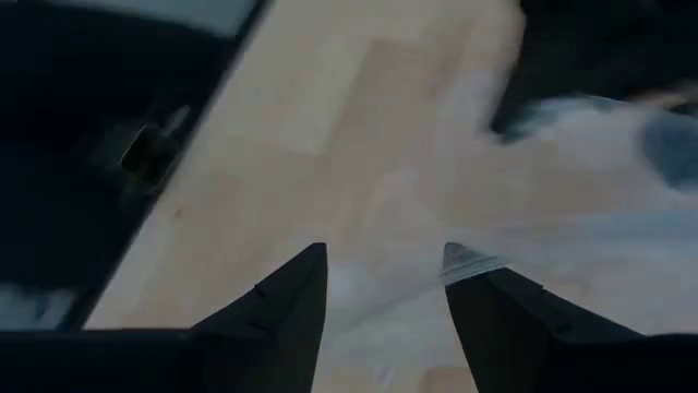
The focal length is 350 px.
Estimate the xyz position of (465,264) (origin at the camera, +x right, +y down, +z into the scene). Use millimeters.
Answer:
(29, 17, 90)

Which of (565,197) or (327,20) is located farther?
(327,20)

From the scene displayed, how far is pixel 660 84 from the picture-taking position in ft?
0.455

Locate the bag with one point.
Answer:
[589, 186]

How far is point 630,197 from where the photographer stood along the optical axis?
0.851 ft

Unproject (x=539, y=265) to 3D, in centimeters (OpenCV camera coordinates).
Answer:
(13.3, 4.8, 25.0)

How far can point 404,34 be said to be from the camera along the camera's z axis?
13.18 inches

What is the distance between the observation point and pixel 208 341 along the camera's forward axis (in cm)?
3.8

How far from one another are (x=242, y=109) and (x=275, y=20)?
0.355 feet

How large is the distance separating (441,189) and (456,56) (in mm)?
131

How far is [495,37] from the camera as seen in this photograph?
0.323 m

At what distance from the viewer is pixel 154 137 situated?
31.5 centimetres

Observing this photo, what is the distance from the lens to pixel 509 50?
316 millimetres

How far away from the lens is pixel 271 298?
70mm

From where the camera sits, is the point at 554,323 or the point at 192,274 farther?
the point at 192,274

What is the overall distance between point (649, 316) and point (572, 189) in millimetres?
96

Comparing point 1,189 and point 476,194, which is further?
point 1,189

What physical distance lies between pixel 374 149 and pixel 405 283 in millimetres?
111
